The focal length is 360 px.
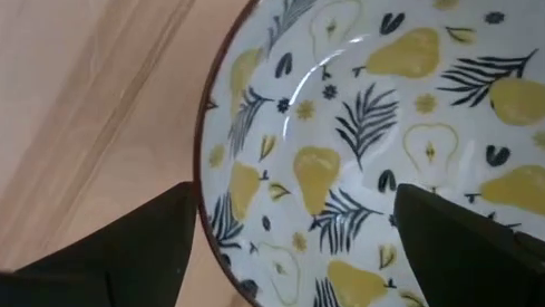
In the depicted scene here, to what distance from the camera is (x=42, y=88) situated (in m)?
0.121

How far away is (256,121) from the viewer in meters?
0.114

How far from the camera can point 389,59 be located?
127 mm

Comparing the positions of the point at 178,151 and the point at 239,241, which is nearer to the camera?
the point at 239,241

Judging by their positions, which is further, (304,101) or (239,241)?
(304,101)

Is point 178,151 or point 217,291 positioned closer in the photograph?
point 178,151

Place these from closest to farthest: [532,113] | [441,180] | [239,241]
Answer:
[239,241], [532,113], [441,180]

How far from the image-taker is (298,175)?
0.428 feet

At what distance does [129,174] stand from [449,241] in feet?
0.354

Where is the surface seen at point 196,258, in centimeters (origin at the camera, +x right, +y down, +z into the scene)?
(-3.2, 4.4, 15.1)

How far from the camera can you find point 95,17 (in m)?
0.118

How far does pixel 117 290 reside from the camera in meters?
0.060

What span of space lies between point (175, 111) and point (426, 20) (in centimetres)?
9.1

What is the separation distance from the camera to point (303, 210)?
130mm

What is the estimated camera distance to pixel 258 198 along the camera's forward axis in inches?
4.49

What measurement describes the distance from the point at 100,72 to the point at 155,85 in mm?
19

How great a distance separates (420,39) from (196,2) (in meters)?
0.077

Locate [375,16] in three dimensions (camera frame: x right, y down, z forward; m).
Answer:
(0.033, -0.044, 0.115)

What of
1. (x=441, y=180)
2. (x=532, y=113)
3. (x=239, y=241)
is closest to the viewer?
(x=239, y=241)

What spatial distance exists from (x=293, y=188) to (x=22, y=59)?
10.2 cm

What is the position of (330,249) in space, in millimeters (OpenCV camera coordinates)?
(20, 34, 128)

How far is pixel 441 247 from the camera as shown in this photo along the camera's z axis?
0.085 m

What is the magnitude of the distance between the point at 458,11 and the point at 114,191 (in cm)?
13.3
